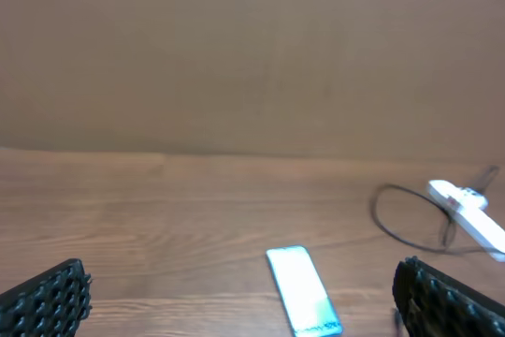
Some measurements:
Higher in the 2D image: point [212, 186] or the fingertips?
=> Point [212, 186].
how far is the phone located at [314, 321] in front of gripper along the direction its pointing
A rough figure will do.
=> About 24 centimeters.
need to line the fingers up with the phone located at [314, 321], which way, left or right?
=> Right.
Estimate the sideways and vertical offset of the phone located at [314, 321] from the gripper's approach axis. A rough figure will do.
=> Right 12 centimeters, then down 33 centimeters.
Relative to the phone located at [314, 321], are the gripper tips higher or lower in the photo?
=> Higher.
